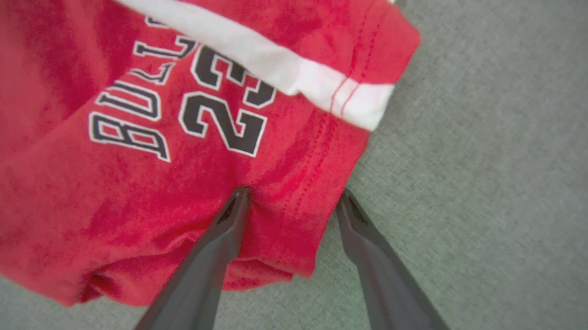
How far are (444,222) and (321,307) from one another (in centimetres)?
6.7

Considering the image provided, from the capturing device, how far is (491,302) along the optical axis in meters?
0.100

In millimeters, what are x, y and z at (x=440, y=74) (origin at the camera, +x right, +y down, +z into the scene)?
(61, -37, 92)

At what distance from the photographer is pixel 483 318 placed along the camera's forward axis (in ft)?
0.329

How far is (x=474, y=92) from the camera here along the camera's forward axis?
0.093m

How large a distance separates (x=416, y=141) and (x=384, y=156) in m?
0.015

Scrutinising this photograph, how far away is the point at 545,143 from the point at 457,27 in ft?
0.210

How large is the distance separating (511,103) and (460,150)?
30 millimetres

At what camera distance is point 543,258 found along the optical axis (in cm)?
9.8

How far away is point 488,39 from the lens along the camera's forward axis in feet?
0.300

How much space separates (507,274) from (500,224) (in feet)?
0.081

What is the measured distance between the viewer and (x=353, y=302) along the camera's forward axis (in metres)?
0.101

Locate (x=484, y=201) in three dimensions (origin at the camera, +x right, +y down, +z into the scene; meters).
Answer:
(0.083, 0.016, 0.096)

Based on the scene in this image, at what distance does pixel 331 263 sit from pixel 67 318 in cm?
14.0

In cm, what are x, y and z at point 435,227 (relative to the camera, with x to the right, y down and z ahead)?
(6.1, 2.7, 9.7)

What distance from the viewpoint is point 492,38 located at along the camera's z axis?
91 millimetres

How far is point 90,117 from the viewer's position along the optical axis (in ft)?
0.278

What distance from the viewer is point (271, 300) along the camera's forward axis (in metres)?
0.102
